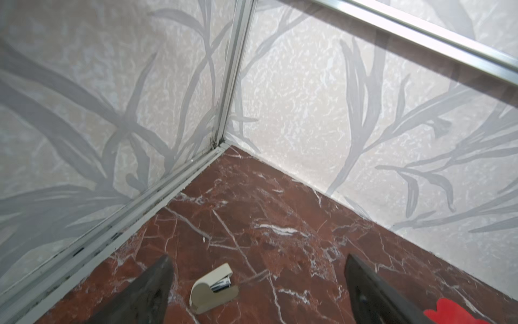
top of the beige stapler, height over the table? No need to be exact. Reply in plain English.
Measured up from the table, the highest point of the beige stapler is at 27 mm.

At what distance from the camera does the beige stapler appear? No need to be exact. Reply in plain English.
The range from the camera to the beige stapler is 250 mm.

